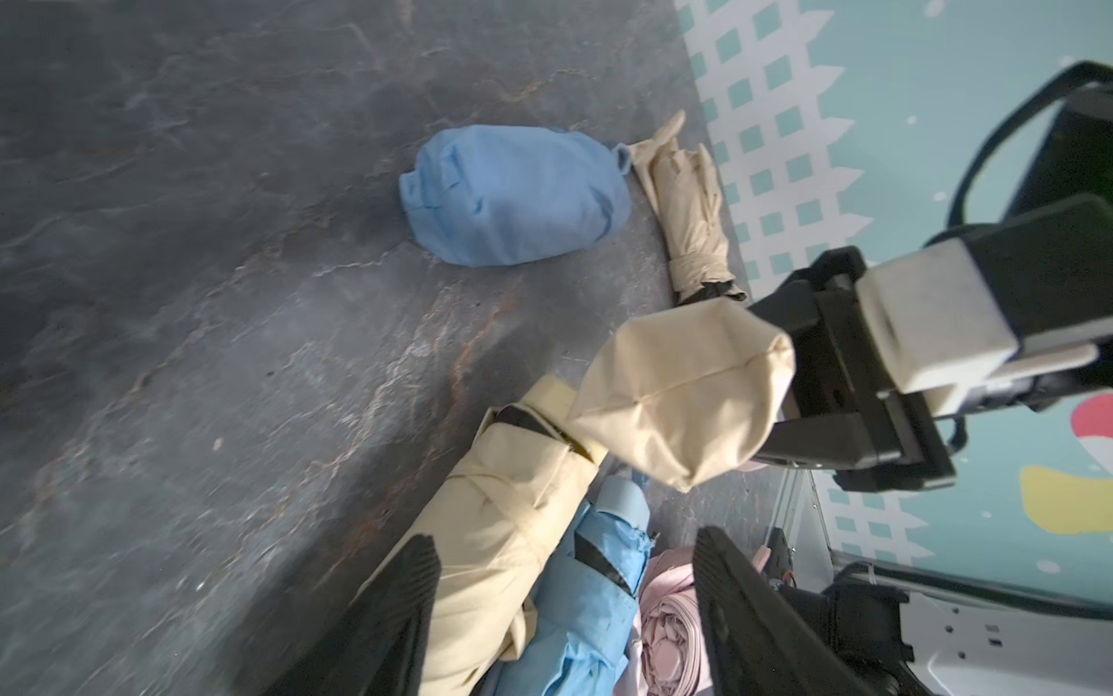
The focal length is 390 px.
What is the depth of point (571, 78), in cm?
32.4
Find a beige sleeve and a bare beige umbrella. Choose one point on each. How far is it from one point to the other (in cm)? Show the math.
Beige sleeve: pixel (679, 398), depth ≈ 12.2 cm
Bare beige umbrella: pixel (505, 523), depth ≈ 16.1 cm
Difference in the image plane ≈ 8.1 cm
Depth difference = 16.1 − 12.2 = 3.9 cm
Total distance = √(difference in the image plane² + depth difference²) = √(8.1² + 3.9²) = 9.0 cm
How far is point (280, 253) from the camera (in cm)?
16.1
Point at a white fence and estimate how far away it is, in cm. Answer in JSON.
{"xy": [778, 198], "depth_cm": 56.9}
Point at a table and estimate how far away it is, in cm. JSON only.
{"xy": [210, 271], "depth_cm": 14.4}
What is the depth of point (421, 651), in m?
0.086
